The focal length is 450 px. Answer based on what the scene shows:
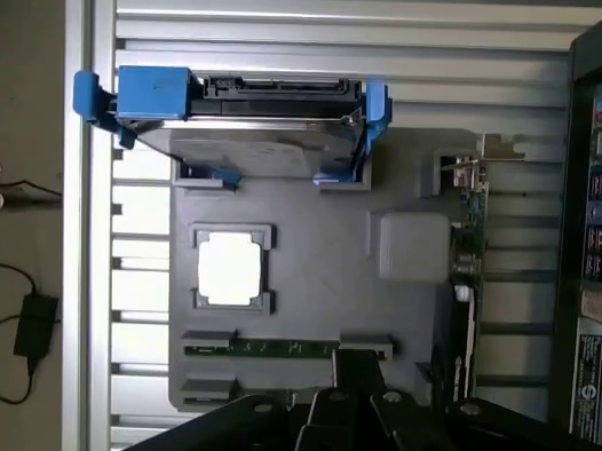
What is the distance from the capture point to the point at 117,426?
0.343 m

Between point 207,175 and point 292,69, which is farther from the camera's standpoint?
point 292,69

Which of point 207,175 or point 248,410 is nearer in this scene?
point 248,410

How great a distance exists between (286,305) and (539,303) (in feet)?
0.607

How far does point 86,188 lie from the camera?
0.345 m

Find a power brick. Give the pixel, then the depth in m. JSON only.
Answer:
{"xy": [34, 321], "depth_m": 1.229}

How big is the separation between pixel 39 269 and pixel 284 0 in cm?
117.9

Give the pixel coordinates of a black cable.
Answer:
[2, 266]

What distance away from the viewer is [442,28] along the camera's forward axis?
0.321 m

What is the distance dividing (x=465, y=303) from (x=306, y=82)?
0.148 m

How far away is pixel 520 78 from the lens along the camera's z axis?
1.042ft

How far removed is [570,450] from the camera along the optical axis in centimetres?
8.4

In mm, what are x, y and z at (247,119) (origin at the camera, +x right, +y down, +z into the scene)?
(-20, -41, 175)

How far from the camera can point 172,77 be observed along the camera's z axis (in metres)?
0.171

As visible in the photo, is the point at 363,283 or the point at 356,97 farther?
the point at 363,283

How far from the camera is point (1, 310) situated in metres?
1.250

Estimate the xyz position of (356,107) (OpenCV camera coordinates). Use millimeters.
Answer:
(21, -45, 171)

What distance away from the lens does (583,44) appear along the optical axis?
292 mm

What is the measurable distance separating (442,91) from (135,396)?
32.0 centimetres
